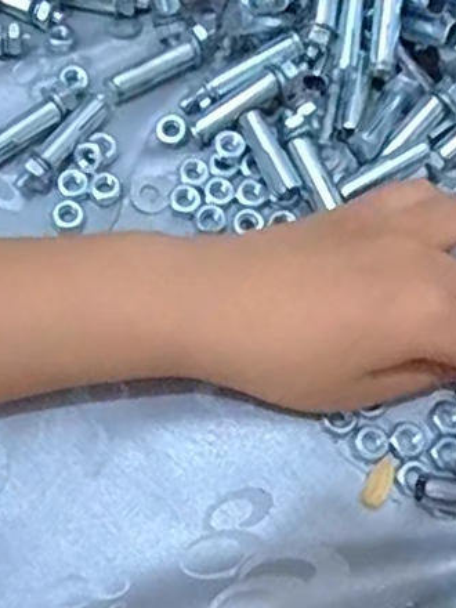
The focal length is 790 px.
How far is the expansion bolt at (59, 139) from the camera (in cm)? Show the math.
Edge pixels: (108, 92), (22, 192)
Physical size ~ 5.5 cm
Size in the image = sqrt((108 - 22)**2 + (192 - 92)**2) = 132 px
Distance from the camera = focal length * physical size / size in the image = 790 * 5.5 / 132 = 32.9 cm
